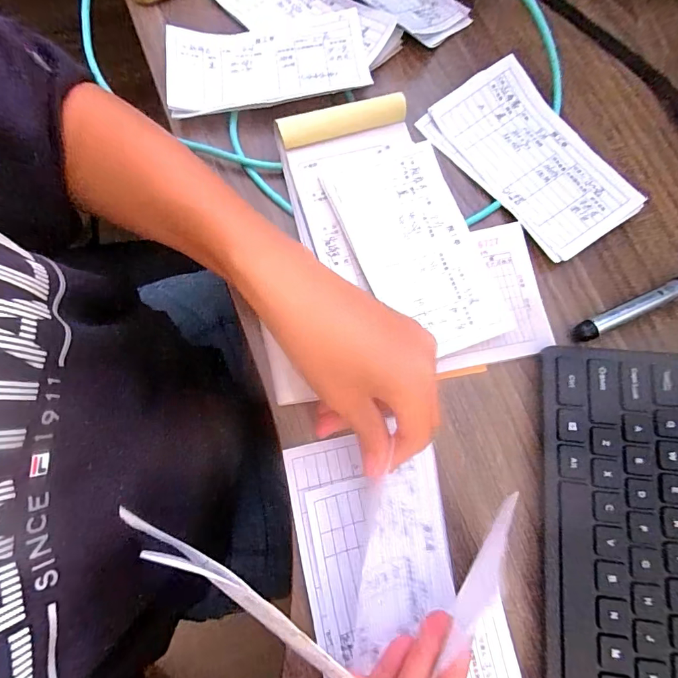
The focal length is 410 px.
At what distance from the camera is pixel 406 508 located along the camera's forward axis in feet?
0.825

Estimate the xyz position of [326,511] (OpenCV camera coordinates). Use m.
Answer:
(-0.008, 0.105, 0.253)

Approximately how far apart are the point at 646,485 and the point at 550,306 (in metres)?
0.124

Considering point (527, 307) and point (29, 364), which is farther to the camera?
point (527, 307)

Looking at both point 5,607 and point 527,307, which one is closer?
point 5,607

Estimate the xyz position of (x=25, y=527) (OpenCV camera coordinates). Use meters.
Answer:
(-0.123, 0.074, 0.163)

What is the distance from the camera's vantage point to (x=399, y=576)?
246mm

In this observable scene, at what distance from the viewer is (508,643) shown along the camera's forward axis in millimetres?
245

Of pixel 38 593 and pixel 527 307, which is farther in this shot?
pixel 527 307

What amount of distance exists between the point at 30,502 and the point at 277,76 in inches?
12.53

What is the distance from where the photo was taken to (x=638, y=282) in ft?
0.970

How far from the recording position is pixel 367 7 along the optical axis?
0.325 m

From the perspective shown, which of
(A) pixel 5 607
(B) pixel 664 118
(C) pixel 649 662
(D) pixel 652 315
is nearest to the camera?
(A) pixel 5 607

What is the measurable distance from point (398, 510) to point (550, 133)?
0.292 m

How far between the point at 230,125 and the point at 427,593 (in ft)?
1.128

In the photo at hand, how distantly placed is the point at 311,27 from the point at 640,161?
0.912 ft

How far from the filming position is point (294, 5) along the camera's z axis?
0.340m

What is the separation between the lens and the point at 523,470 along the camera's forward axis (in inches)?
10.47

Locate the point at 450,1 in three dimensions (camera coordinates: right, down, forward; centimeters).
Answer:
(9.3, -28.2, 34.5)

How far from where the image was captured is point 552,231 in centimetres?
29.4

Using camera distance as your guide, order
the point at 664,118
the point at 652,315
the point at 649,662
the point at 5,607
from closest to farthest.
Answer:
the point at 5,607 → the point at 649,662 → the point at 652,315 → the point at 664,118

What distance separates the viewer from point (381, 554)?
240mm

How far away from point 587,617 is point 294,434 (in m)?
0.197
